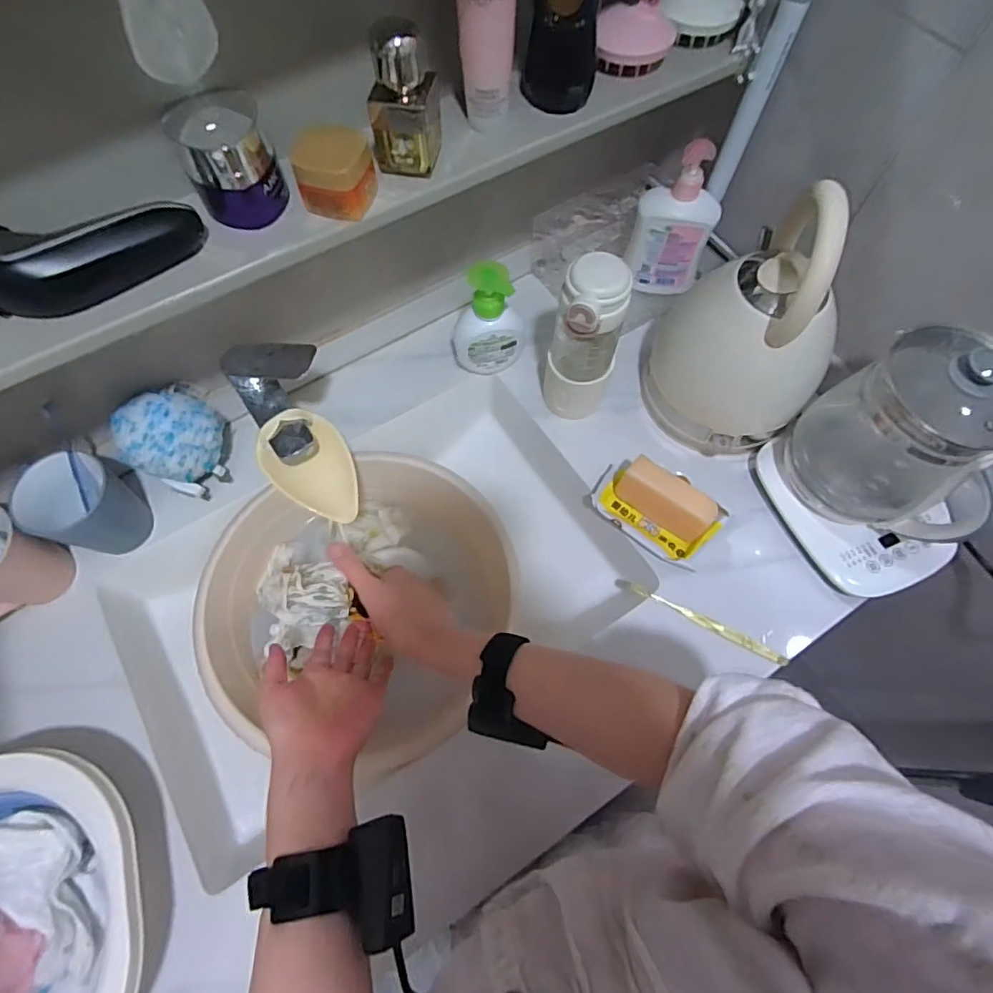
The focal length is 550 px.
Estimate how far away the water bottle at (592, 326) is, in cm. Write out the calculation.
Edge pixels: (606, 253), (564, 418)
Real size across the line of sight: about 18.8 cm
Size in the image = sqrt((606 - 564)^2 + (418 - 253)^2) = 170 px
Distance = focal length * real size / size in the image = 550 * 18.8 / 170 = 60.8 cm
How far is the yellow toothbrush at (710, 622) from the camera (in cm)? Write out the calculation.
Edge pixels: (620, 580), (787, 663)
Real size across the line of sight: about 20.3 cm
Size in the image = sqrt((787 - 620)^2 + (663 - 580)^2) = 186 px
Distance = focal length * real size / size in the image = 550 * 20.3 / 186 = 60.0 cm
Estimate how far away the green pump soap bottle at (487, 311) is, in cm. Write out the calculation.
Edge pixels: (503, 264), (476, 374)
Real size across the line of sight: about 13.3 cm
Size in the image = sqrt((503 - 476)^2 + (374 - 264)^2) = 113 px
Distance = focal length * real size / size in the image = 550 * 13.3 / 113 = 64.7 cm
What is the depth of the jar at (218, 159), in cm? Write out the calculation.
Edge pixels: (196, 94), (263, 228)
Real size across the line of sight: about 11.4 cm
Size in the image = sqrt((263 - 196)^2 + (228 - 94)^2) = 150 px
Distance = focal length * real size / size in the image = 550 * 11.4 / 150 = 41.8 cm
